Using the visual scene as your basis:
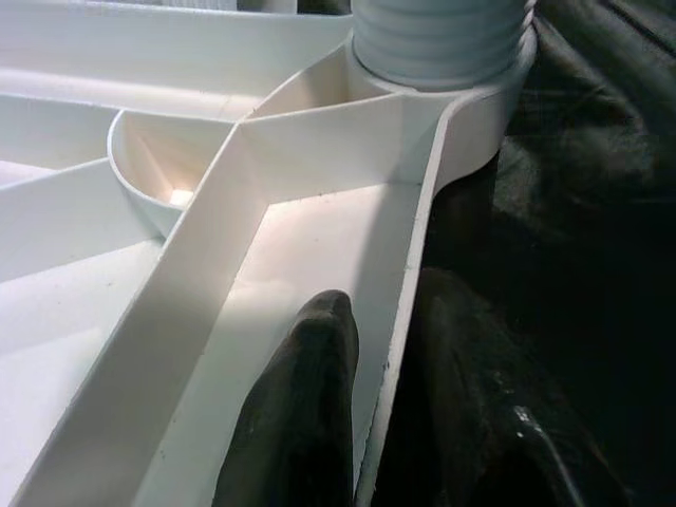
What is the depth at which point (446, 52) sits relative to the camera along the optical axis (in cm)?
11.6

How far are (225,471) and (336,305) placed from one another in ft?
0.121

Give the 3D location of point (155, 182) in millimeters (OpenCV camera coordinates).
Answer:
(-62, -24, 147)

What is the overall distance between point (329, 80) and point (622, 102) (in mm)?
112

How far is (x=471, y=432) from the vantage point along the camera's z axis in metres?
0.060

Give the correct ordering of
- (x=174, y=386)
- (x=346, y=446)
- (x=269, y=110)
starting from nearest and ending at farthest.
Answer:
(x=346, y=446) → (x=174, y=386) → (x=269, y=110)

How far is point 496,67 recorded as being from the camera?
0.401 ft

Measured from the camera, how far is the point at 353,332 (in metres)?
0.087

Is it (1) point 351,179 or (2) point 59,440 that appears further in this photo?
(1) point 351,179

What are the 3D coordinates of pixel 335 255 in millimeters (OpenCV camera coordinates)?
(-1, 1, 133)

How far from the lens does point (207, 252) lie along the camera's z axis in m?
0.128

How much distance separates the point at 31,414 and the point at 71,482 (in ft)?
0.153

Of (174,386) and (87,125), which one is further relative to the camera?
(87,125)

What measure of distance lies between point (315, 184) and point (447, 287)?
0.078m

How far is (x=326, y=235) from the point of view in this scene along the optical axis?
5.45 inches

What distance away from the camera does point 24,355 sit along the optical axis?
0.130m

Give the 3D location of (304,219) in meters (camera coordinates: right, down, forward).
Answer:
(-0.011, -0.011, 0.145)

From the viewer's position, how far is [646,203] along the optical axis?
0.441 feet

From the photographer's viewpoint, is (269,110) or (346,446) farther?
(269,110)

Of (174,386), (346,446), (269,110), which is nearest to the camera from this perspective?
(346,446)

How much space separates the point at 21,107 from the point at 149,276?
4.03 inches

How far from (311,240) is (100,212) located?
6.8 centimetres

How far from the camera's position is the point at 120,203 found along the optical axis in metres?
0.138
